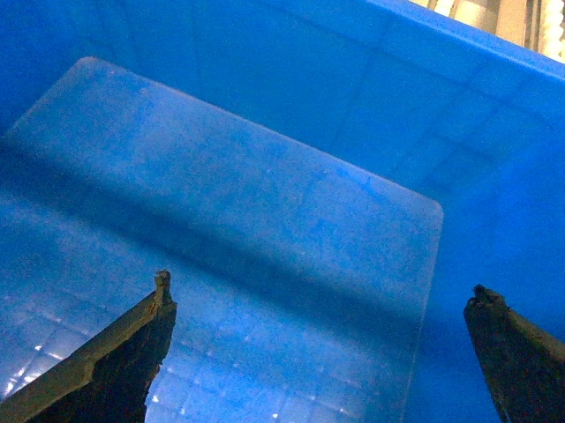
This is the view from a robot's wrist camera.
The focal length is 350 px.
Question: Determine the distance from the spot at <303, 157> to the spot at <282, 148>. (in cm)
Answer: 2.2 cm

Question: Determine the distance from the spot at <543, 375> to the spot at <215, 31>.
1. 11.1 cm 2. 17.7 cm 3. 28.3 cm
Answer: 3

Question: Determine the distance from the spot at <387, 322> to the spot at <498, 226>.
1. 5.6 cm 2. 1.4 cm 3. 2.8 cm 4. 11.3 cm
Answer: 4

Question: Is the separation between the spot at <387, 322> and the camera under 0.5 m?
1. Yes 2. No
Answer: 1

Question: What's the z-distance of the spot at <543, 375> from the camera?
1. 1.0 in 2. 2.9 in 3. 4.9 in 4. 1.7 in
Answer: 2

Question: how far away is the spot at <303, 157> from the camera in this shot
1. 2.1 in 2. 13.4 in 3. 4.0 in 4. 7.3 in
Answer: 2

